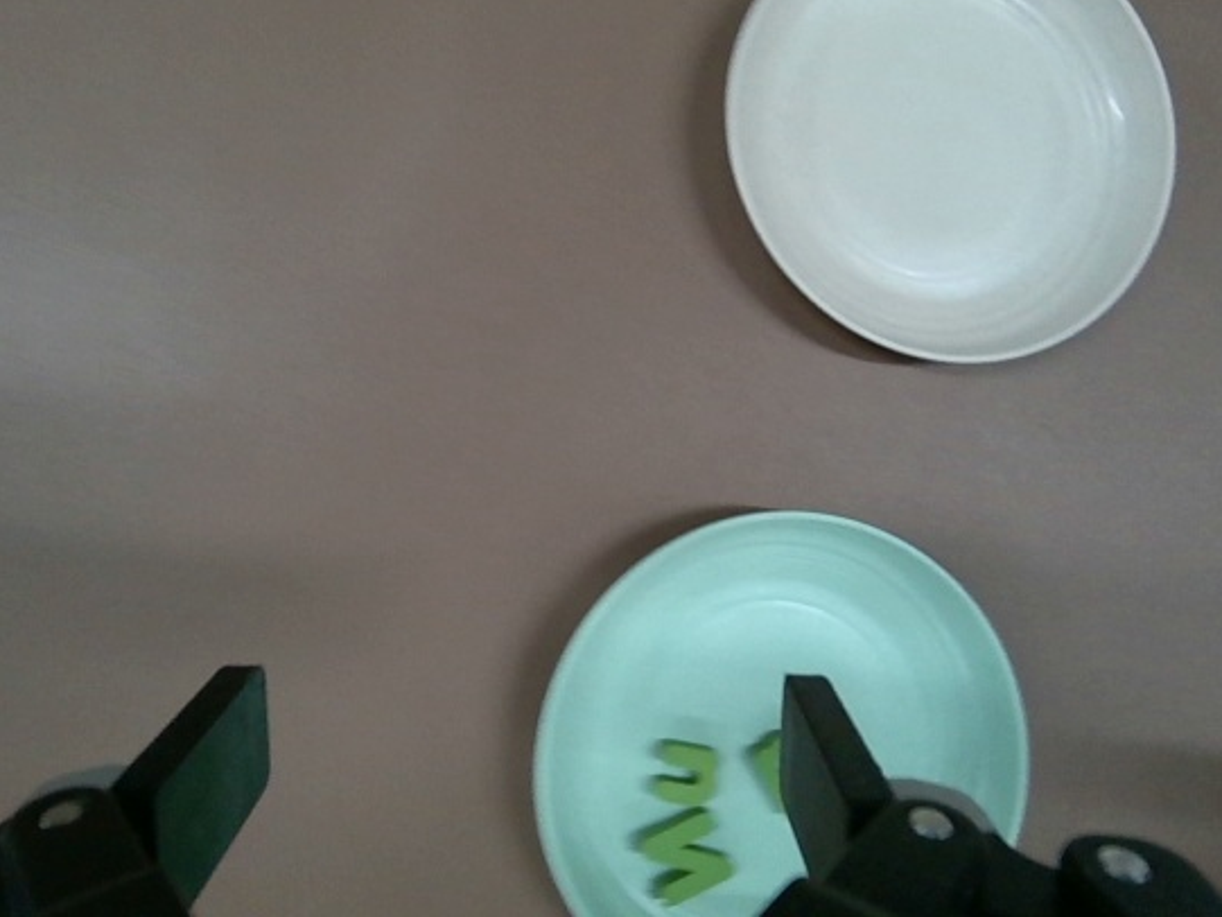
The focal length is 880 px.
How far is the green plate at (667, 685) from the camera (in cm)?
35.1
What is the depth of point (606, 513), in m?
0.361
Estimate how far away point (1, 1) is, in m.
0.346
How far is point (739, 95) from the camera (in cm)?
36.2
